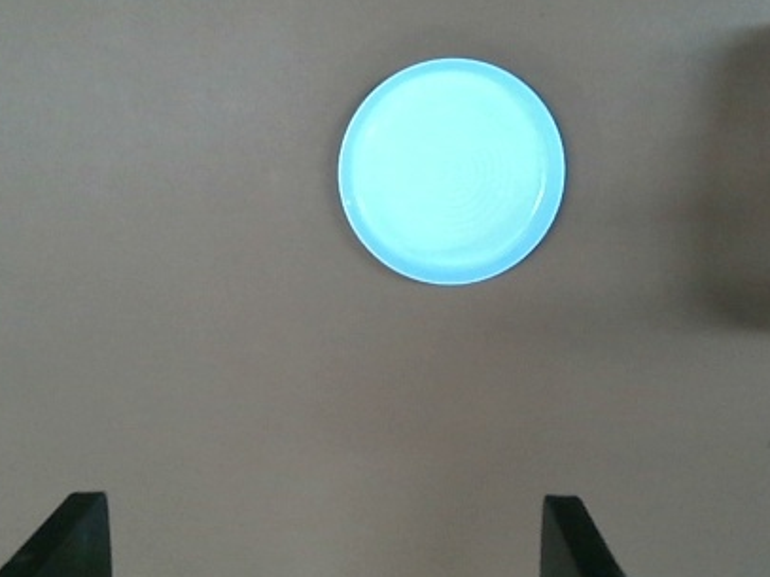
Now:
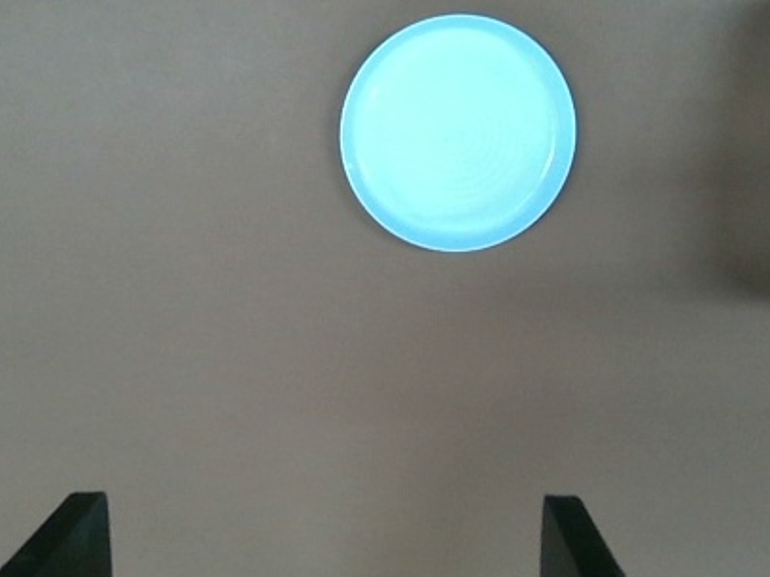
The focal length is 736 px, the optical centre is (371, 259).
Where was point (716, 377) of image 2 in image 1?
[707, 406]
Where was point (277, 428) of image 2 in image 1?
[278, 459]
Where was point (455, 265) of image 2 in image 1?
[450, 298]
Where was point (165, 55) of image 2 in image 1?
[171, 98]
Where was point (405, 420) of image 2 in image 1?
[404, 451]
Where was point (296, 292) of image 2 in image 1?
[296, 325]
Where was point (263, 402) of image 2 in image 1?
[265, 433]
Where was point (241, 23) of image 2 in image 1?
[243, 68]
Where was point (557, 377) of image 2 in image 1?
[551, 407]
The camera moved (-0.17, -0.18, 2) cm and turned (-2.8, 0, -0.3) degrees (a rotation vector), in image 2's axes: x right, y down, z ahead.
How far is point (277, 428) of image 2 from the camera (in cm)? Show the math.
Match in image 1: (278, 459)
Lens distortion: small
Corrected for the turn = (278, 459) rotated by (2.8, 0, 0.3) degrees = (278, 420)
Disparity in y = 420 − 428 = -8 px, too small to triangulate
Estimated depth ≈ 65.9 cm
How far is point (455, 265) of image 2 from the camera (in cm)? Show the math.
Match in image 1: (450, 298)
Lens distortion: small
Corrected for the turn = (450, 298) rotated by (2.8, 0, 0.3) degrees = (450, 262)
Disparity in x = 450 − 455 = -5 px, too small to triangulate
Estimated depth ≈ 62.0 cm
